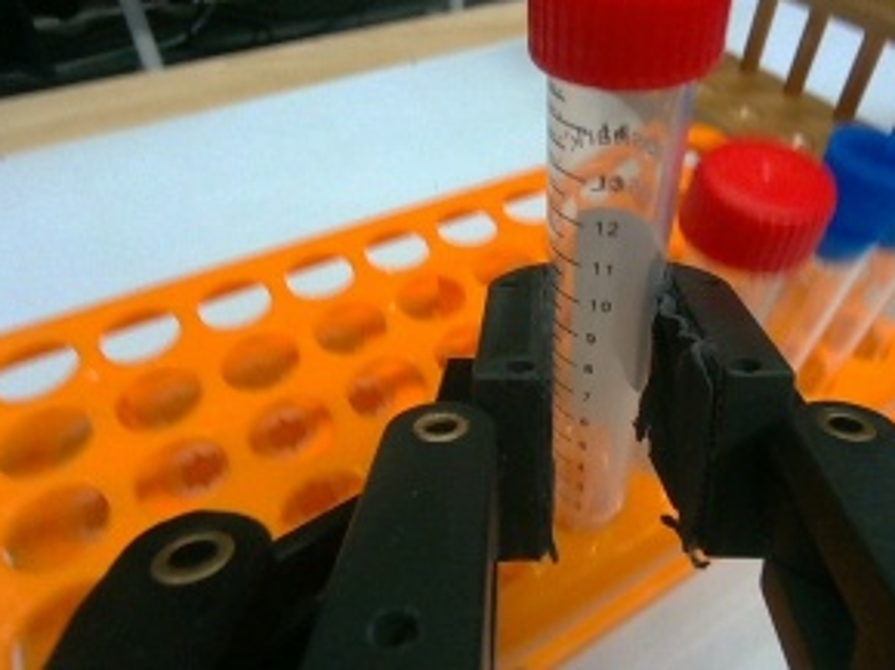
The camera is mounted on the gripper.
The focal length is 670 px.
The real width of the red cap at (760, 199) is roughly 19 mm.
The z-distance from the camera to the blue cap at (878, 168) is 105 mm.
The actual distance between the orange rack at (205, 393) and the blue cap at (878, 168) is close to 141 mm.
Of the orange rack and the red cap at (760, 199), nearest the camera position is the red cap.
